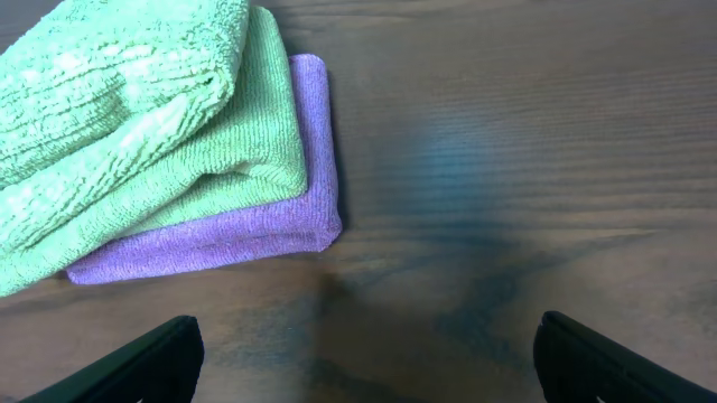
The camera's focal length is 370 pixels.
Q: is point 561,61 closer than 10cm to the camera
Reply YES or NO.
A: NO.
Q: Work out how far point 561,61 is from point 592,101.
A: Around 36mm.
